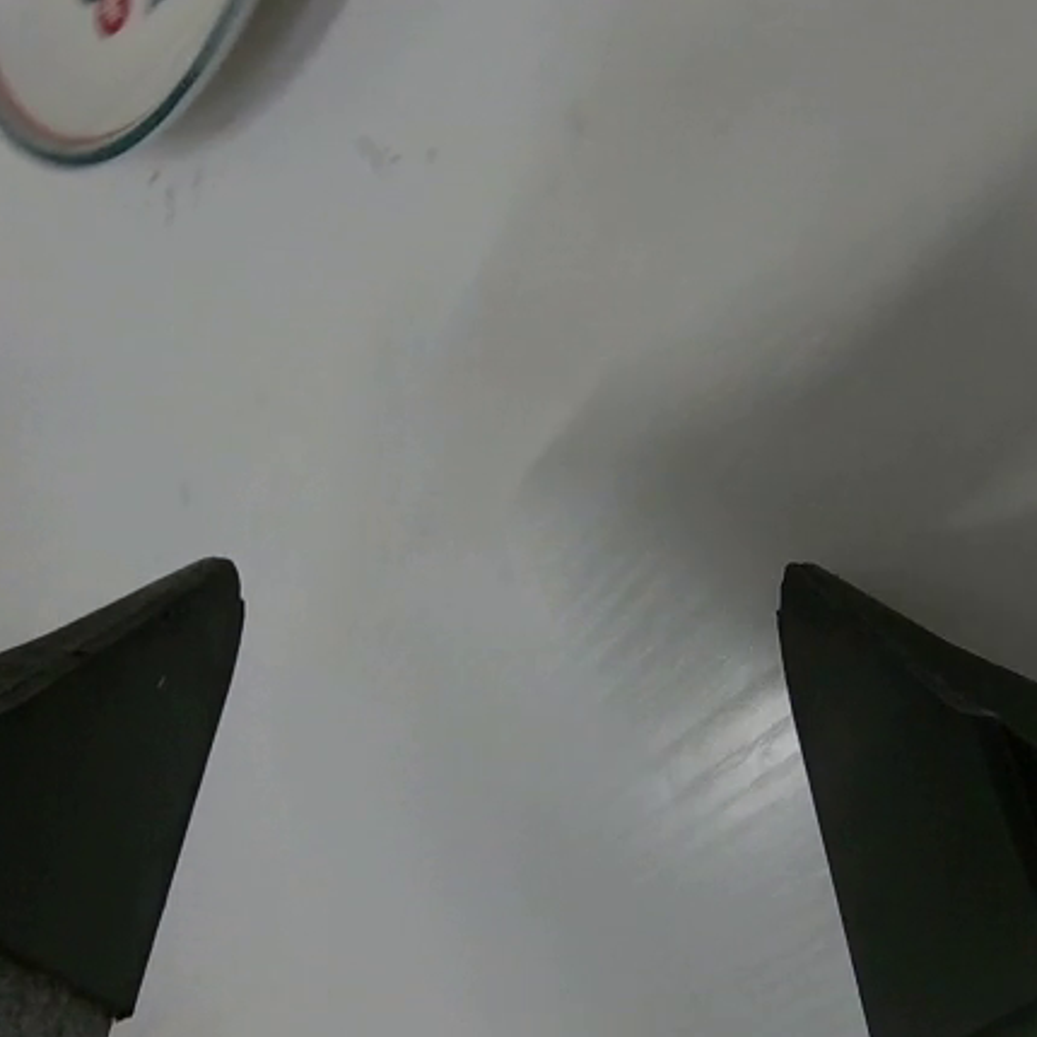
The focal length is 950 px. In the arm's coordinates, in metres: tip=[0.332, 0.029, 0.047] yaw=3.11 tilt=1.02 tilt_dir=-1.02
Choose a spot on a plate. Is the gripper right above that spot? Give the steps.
Plate: pixel (95, 3)
Spot straight below the gripper: (620, 561)
Gap right in the picture: about -0.180 m
Gap up in the picture: about 0.141 m
Picture right, in the arm's axes = (cos(yaw), sin(yaw)) = (cos(3.11), sin(3.11)) = (-1.000, 0.032)
Picture up, in the arm's axes = (-sin(yaw), cos(yaw)) = (-0.032, -1.000)
Move = gap right * picture right + gap up * picture up = -0.180 * (-1.000, 0.032) + 0.141 * (-0.032, -1.000) = (0.175, -0.147) m
New position = tip + move = (0.332, 0.029) + (0.175, -0.147) = (0.507, -0.118) m
Length of the move = sqrt(0.175^2 + (-0.147)^2) = 0.229 m
Lined up (within 0.02 m)? 0.229 >= 0.02, so no
